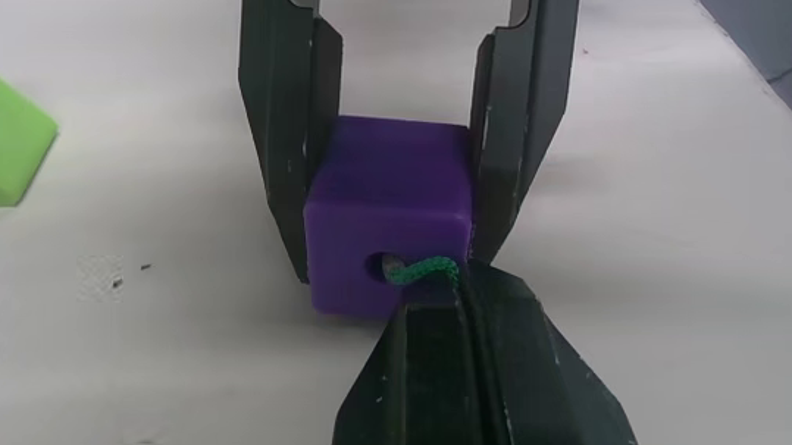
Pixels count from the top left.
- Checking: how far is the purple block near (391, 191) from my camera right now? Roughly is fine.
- About 10 centimeters.
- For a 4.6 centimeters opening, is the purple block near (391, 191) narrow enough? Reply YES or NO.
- YES.
